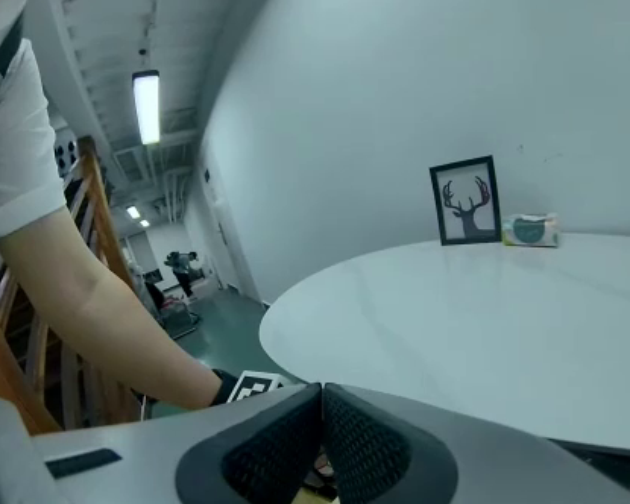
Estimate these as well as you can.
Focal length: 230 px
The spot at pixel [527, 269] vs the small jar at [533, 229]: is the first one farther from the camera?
No
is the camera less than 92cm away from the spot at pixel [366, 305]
Yes
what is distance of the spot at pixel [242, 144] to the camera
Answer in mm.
1712mm
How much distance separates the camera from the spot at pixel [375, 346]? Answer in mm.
260mm
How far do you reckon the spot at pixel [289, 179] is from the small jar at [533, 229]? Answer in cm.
119.2cm
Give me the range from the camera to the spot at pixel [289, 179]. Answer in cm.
132.8cm
